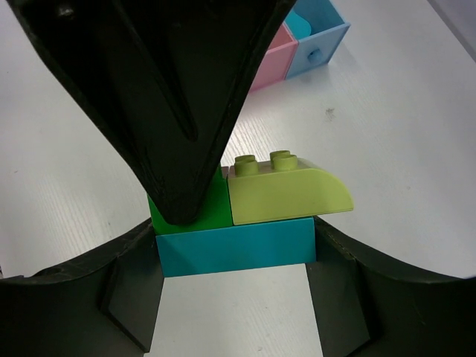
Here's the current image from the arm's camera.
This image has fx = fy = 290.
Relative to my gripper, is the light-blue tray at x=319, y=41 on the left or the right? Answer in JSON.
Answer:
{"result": "right"}
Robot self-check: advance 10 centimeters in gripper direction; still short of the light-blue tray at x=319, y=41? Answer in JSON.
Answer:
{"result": true}
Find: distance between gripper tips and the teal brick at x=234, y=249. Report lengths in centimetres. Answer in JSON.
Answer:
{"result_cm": 3.3}
